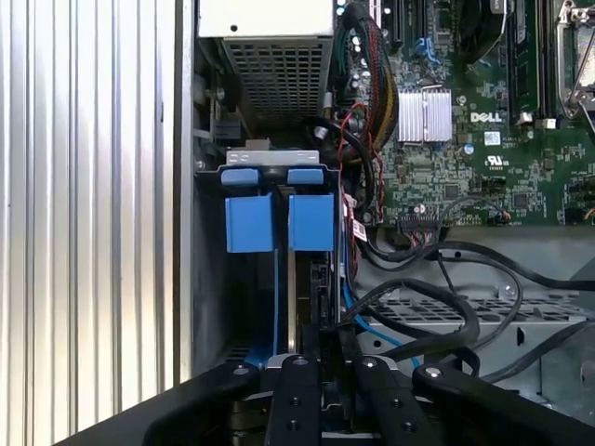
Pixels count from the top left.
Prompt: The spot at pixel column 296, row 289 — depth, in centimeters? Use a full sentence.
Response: The camera is separated from the spot at pixel column 296, row 289 by 18.2 cm.

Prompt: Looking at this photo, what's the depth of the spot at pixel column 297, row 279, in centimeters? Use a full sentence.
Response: The depth of the spot at pixel column 297, row 279 is 18.2 cm.

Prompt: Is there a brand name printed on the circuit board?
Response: Yes, the name DELL is printed on the circuit board.

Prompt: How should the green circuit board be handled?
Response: It should be handled gently, avoiding pressure on its components and taking precautions against static discharge.

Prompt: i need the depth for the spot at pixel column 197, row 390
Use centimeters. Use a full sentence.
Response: The depth at the spot at pixel column 197, row 390 is 9.6 cm.

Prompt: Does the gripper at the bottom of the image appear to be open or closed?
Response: It appears nearly closed.

